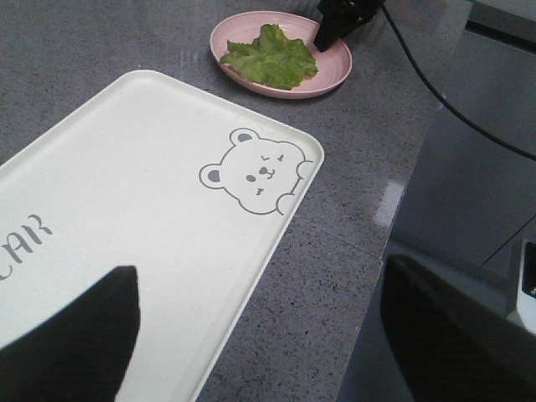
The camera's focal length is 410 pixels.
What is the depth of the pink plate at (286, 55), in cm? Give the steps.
True size ≈ 19.4 cm
Endpoints: (210, 43), (351, 67)
Size in pixels = √((351 − 210)² + (67 − 43)²) = 143 px
Depth = focal length × true size / size in pixels = 410 × 19.4 / 143 = 55.6 cm
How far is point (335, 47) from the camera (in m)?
0.60
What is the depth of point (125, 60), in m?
0.55
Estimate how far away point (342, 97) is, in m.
0.56
